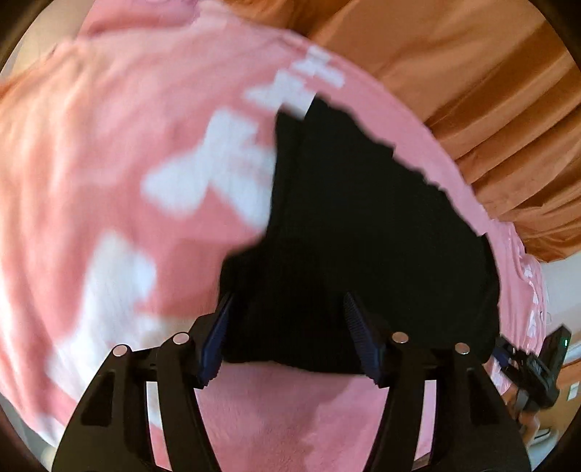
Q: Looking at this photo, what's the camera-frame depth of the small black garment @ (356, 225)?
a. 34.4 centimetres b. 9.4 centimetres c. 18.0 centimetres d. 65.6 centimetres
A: c. 18.0 centimetres
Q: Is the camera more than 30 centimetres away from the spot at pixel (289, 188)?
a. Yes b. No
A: b. No
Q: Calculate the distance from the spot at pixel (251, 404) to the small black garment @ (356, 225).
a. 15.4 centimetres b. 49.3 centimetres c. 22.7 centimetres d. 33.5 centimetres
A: a. 15.4 centimetres
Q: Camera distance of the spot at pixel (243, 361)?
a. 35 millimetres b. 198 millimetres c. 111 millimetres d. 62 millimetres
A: c. 111 millimetres
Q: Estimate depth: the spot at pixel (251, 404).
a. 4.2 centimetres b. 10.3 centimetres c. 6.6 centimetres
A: b. 10.3 centimetres
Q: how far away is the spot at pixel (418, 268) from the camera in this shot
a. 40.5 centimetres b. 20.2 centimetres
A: b. 20.2 centimetres
